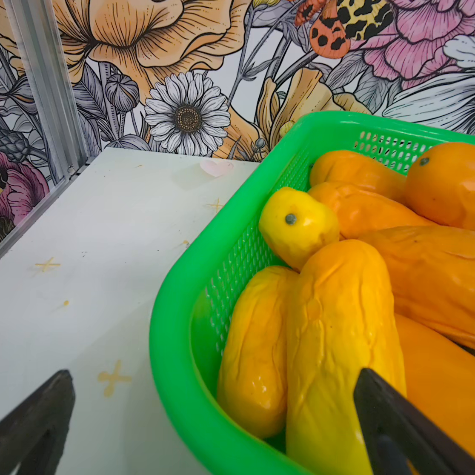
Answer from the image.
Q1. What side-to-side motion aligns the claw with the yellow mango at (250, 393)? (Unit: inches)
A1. From here, 0.7 in right.

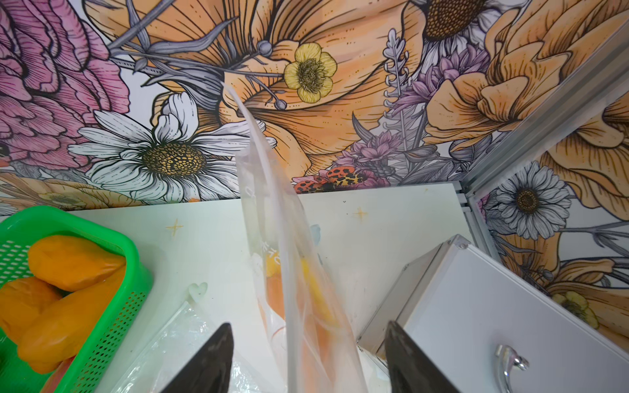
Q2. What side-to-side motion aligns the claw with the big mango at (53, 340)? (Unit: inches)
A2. From here, 13.6 in left.

